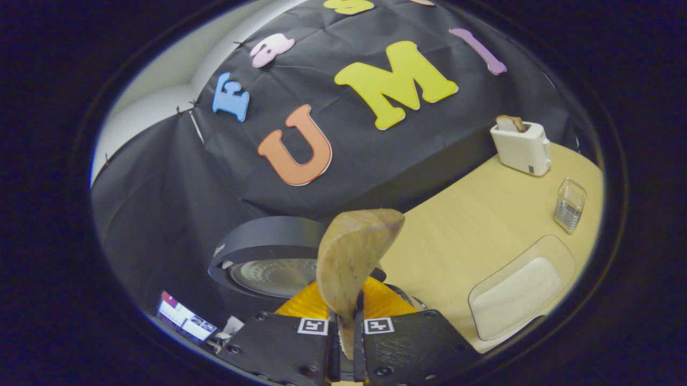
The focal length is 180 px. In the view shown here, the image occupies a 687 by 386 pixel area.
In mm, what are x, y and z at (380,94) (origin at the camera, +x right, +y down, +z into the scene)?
(133, -438, 463)

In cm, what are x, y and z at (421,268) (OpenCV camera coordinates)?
(22.0, 18.4, 42.6)

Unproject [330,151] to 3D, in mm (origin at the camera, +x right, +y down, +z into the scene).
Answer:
(-37, -242, 617)

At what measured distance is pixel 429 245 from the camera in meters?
0.473

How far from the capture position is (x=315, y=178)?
68.6cm

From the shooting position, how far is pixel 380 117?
51.5 cm

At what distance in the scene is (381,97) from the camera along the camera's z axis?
0.471m

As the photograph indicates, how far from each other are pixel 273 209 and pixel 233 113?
0.572 metres

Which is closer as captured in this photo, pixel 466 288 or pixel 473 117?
pixel 466 288

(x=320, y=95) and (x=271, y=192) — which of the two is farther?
(x=271, y=192)

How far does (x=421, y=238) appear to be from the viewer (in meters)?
0.520

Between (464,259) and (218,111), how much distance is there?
3.866 feet

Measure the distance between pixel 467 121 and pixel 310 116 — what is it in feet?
1.900

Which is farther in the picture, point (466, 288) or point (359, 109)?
point (359, 109)

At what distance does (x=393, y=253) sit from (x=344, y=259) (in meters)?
0.515

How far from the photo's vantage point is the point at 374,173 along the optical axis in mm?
631

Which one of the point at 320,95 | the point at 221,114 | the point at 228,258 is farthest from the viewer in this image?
the point at 221,114

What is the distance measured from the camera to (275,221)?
0.129 m

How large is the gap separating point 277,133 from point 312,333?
726mm

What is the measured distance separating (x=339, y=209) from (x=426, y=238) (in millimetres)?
382

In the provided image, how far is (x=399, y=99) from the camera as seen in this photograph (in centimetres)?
46.0

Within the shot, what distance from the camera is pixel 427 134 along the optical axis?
509 millimetres

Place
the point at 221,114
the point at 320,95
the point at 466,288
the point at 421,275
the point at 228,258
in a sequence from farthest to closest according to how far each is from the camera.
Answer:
the point at 221,114, the point at 320,95, the point at 421,275, the point at 466,288, the point at 228,258
